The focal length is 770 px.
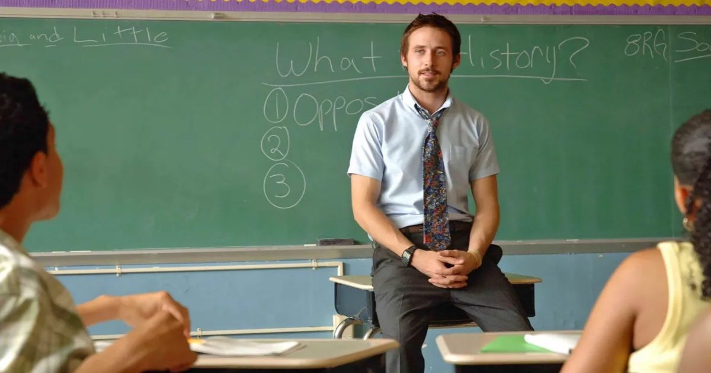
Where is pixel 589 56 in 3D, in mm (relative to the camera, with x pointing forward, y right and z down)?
(3854, 1179, -654)

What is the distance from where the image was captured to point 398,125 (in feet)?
9.62

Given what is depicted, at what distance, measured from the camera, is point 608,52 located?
387 centimetres

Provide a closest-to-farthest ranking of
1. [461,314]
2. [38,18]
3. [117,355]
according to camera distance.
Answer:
[117,355], [461,314], [38,18]

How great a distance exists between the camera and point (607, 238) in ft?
12.6

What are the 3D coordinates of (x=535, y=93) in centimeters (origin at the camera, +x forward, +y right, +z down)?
(382, 90, -46)

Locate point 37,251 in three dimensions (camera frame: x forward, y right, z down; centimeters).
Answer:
(350, -145, 30)

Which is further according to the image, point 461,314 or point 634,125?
point 634,125

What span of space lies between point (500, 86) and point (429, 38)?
38.9 inches

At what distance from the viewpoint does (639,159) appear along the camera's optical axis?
12.7 ft

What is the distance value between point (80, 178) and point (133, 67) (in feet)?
1.87

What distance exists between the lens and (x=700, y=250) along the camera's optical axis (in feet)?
3.64

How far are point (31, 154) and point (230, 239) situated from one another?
2.49 m

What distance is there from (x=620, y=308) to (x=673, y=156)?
258 millimetres

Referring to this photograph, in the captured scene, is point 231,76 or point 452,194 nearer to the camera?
point 452,194

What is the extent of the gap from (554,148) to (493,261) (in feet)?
3.95

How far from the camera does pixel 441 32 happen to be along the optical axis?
9.61 feet

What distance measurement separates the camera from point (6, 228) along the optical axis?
117cm

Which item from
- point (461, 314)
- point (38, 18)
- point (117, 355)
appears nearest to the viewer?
point (117, 355)

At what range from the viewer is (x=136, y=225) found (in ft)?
11.7

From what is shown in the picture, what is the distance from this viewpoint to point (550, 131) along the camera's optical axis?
12.6 feet

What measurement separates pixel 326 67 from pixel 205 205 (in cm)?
88

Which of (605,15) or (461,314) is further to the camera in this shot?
(605,15)
